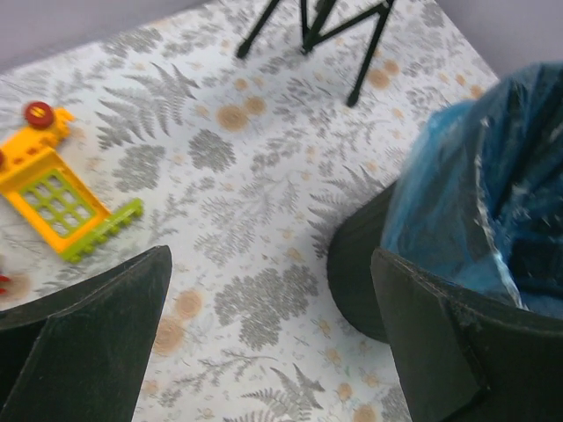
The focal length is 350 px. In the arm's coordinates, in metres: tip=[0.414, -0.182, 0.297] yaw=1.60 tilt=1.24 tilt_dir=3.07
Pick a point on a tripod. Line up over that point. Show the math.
Tripod: at (311, 35)
Going straight down, the gripper lands at: (209, 306)
Error right in the picture ≈ 0.114 m
Error up in the picture ≈ 0.378 m
Picture right, in the arm's axes = (cos(yaw), sin(yaw)) = (cos(1.60), sin(1.60)) = (-0.029, 1.000)
Picture up, in the arm's axes = (-sin(yaw), cos(yaw)) = (-1.000, -0.029)
Move = error right · picture right + error up · picture up = 0.114 · (-0.029, 1.000) + 0.378 · (-1.000, -0.029) = (-0.381, 0.103) m
New position = tip + move = (0.414, -0.182) + (-0.381, 0.103) = (0.033, -0.079) m
Distance to move = √((-0.381)² + 0.103²) = 0.395 m
Lined up already (within 0.02 m)? 0.395 ≥ 0.02, so no
